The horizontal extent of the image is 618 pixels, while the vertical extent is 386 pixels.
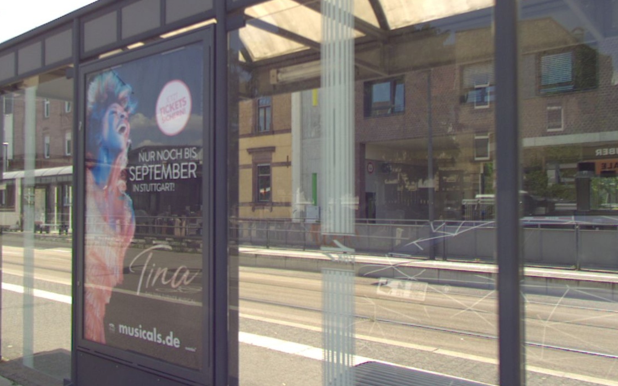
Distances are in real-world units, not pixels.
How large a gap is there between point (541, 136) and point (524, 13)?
16.0 inches

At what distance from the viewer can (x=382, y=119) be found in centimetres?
228

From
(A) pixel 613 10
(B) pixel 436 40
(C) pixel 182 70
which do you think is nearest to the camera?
(C) pixel 182 70

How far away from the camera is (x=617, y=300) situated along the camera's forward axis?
9.75 m

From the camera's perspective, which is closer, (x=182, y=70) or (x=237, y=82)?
(x=237, y=82)

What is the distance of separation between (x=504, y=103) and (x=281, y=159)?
962mm

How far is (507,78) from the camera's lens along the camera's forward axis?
6.39ft

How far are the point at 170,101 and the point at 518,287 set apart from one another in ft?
29.8

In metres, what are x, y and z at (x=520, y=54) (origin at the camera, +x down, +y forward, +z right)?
(-0.48, 2.06, 0.74)

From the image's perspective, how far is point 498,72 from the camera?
1946 millimetres

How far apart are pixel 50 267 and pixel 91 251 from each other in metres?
4.76

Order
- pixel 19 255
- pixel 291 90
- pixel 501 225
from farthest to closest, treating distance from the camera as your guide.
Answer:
1. pixel 19 255
2. pixel 291 90
3. pixel 501 225

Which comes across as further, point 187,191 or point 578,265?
point 578,265

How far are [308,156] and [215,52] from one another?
722 millimetres

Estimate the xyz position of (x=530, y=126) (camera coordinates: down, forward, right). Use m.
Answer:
(-0.22, 1.95, 0.74)

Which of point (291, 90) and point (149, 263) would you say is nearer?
point (291, 90)

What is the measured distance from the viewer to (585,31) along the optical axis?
3541mm

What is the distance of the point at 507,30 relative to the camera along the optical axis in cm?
197

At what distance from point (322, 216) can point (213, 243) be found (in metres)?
16.7

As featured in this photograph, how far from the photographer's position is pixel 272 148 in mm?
2629

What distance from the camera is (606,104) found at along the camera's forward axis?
67.8 ft

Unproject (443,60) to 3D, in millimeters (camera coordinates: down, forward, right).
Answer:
(-906, 3990, 927)

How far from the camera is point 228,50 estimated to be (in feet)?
9.08
